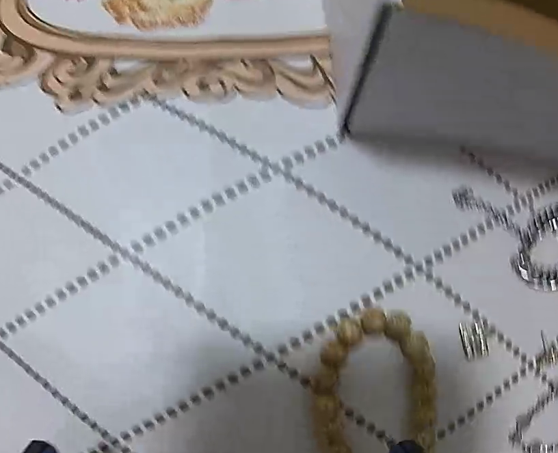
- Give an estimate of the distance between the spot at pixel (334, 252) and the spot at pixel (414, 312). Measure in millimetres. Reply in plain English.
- Straight-line distance, the spot at pixel (334, 252) to the spot at pixel (414, 312): 35 mm.
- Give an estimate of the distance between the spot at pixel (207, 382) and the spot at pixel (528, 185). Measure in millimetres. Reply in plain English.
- Straight-line distance, the spot at pixel (207, 382) to the spot at pixel (528, 185): 156 mm.
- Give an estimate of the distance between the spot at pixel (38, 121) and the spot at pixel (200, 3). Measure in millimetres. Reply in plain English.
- Straight-line distance, the spot at pixel (38, 121) to the spot at pixel (200, 3): 91 mm.
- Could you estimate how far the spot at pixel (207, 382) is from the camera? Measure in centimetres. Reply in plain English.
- Seen from the camera, the spot at pixel (207, 382) lies at a depth of 13.1 cm.
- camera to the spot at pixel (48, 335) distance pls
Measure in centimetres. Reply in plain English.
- The z-distance from the camera to the spot at pixel (48, 335) is 13.1 cm.
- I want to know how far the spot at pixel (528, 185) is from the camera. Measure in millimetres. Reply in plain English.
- In this image, the depth of the spot at pixel (528, 185) is roughly 161 mm.
